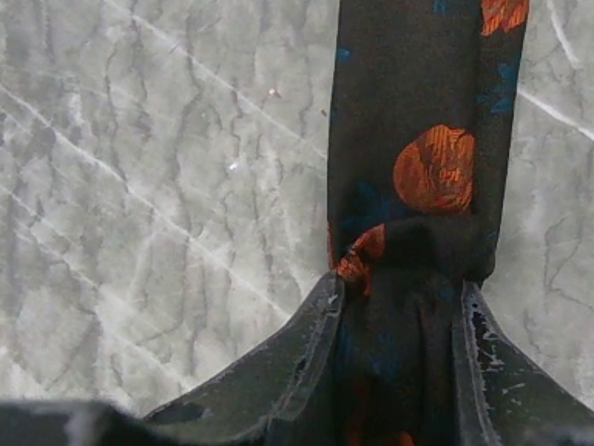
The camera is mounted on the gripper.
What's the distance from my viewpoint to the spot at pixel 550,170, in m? 0.15 m
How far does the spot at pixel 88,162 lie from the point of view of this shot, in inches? 7 in
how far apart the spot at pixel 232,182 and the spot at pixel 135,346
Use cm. 5 cm
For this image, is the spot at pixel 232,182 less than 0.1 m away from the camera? no
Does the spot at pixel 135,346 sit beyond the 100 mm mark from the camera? yes
